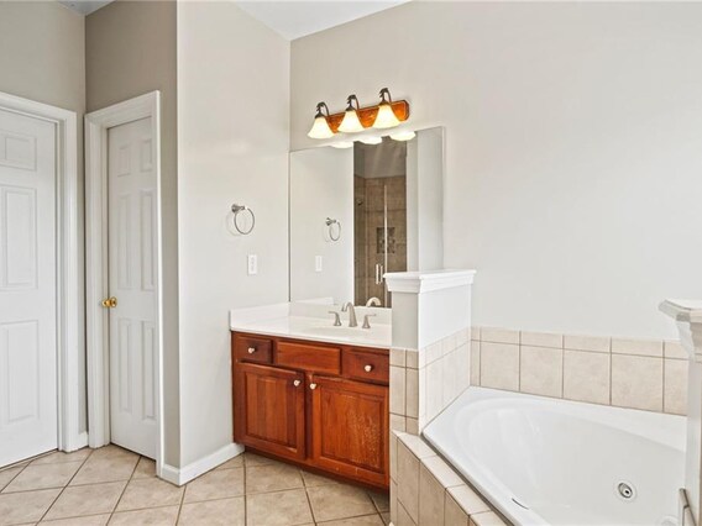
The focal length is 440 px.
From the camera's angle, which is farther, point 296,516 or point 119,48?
point 119,48

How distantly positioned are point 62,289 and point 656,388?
10.7ft

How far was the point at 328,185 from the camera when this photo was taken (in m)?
2.93

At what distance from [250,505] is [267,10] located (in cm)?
280

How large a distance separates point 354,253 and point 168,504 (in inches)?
65.4

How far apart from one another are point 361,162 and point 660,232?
1.63m

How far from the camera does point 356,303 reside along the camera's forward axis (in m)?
2.78

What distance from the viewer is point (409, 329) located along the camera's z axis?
1867 millimetres

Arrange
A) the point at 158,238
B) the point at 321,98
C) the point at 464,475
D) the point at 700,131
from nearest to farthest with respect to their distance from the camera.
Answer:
1. the point at 464,475
2. the point at 700,131
3. the point at 158,238
4. the point at 321,98

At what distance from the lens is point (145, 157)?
101 inches

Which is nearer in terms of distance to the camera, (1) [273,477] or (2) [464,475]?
(2) [464,475]

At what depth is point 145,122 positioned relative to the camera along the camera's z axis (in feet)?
8.45

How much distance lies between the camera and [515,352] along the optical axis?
2.30 metres

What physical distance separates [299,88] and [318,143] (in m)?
0.43

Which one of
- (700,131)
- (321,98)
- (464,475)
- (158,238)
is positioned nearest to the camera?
(464,475)

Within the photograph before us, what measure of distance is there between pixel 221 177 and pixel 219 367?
111 centimetres

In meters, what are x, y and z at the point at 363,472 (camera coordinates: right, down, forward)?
(0.06, 1.04, 2.16)

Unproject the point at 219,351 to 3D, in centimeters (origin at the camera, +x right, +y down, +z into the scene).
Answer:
(-76, 51, 254)

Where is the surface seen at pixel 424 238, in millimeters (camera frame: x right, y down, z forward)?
(428, -141, 2535)

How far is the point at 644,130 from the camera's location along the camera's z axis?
6.59 ft

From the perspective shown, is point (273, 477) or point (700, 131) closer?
point (700, 131)

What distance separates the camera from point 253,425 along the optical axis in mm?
2552

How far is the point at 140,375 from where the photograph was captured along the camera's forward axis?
8.55 ft
